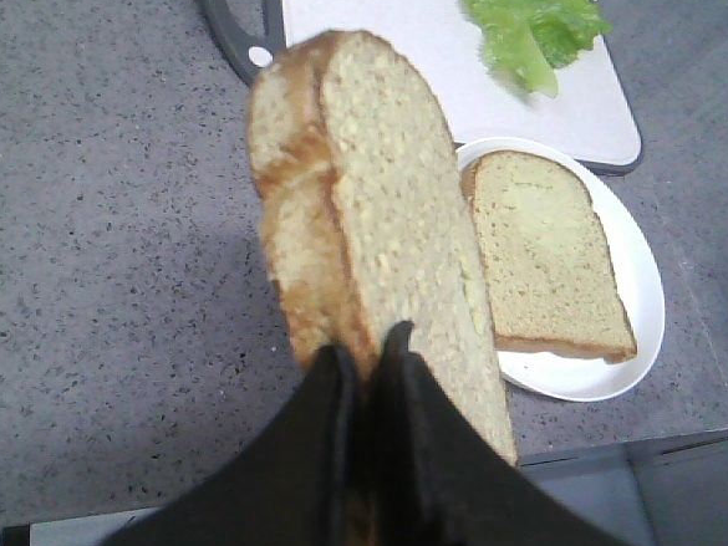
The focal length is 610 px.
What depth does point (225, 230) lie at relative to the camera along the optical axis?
12.95 inches

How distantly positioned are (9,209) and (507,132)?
1.051 ft

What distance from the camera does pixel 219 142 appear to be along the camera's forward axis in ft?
1.150

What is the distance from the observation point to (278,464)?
0.254 feet

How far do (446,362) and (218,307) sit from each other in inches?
7.45

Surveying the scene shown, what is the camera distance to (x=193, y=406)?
0.286 m

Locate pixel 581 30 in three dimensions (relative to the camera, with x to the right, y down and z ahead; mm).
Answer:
(181, -201, 500)

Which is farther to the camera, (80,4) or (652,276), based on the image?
(652,276)

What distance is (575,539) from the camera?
0.063 meters

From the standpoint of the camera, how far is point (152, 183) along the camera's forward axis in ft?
1.062

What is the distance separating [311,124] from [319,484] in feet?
0.229

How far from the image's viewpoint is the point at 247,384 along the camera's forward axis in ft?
0.982

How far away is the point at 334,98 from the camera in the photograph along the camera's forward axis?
0.121m

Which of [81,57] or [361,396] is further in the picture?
[81,57]

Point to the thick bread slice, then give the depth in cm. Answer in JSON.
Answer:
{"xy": [375, 222], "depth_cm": 12.6}

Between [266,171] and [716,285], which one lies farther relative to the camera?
[716,285]

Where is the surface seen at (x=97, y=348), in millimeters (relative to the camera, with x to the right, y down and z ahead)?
(-120, 34, 280)

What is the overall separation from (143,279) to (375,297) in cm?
21.1
